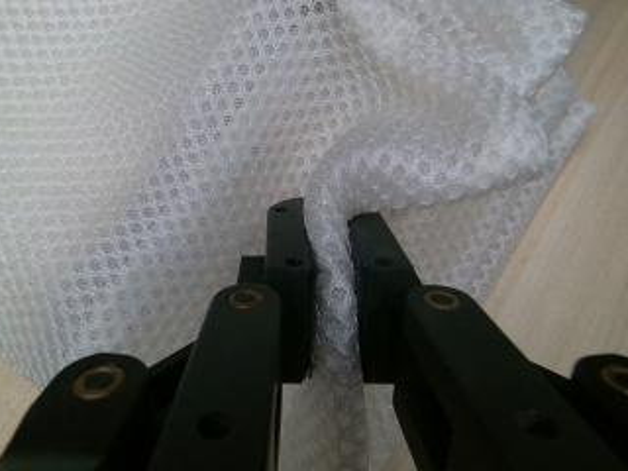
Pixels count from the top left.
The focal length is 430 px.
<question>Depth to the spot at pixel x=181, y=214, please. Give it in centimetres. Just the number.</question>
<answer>11.8</answer>
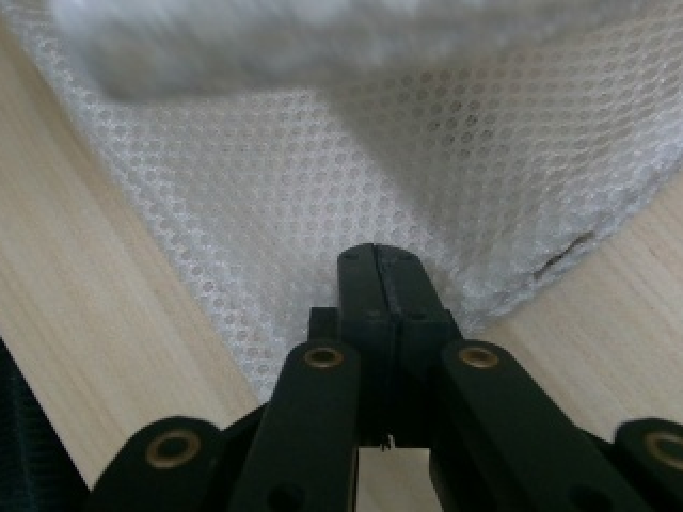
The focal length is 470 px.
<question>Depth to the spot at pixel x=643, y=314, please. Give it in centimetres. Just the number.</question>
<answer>10.6</answer>
